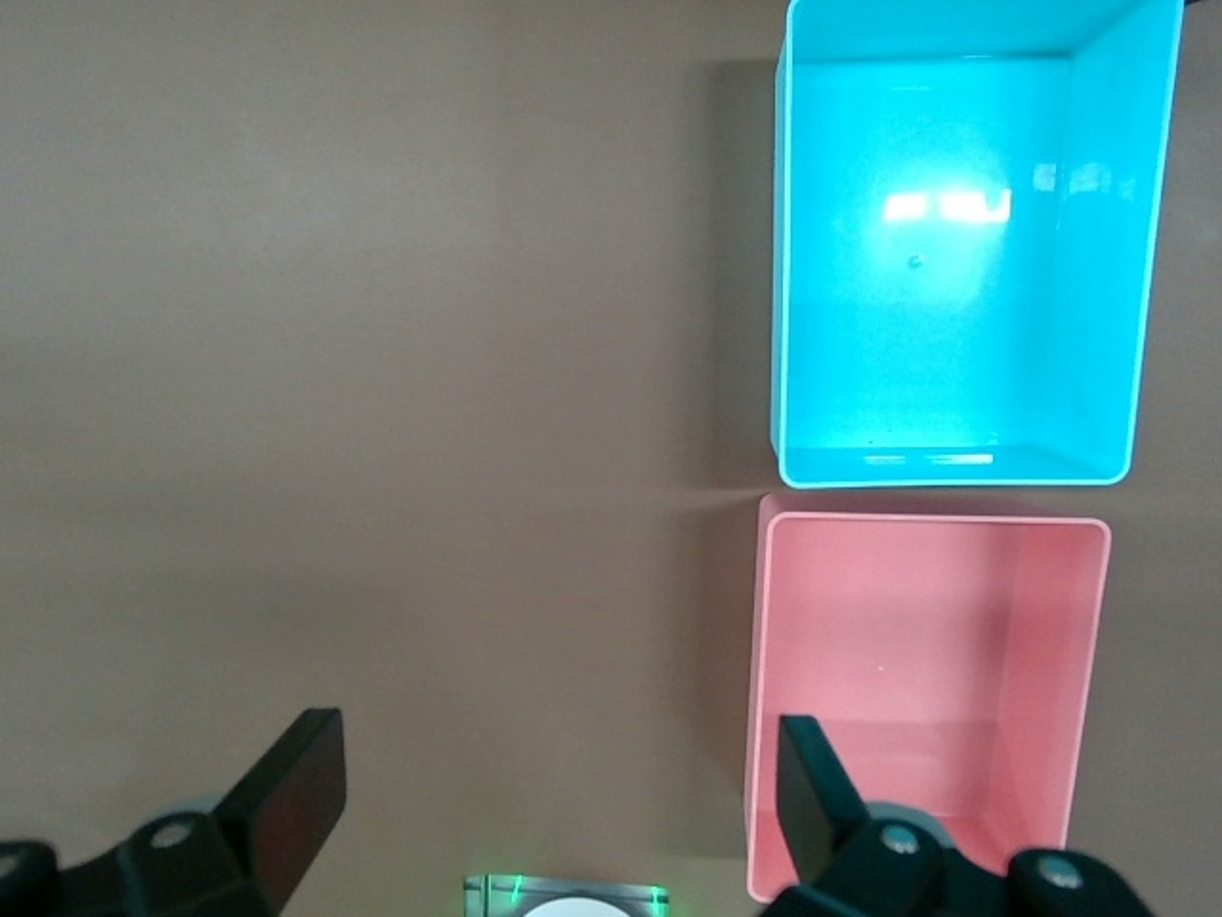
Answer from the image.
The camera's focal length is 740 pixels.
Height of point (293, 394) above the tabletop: 0.0 centimetres
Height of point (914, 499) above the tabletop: 2.7 centimetres
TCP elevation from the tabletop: 45.7 centimetres
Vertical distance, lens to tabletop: 60.5 centimetres
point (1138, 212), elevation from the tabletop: 10.0 centimetres
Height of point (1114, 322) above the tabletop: 8.8 centimetres
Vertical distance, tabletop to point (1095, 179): 4.5 centimetres
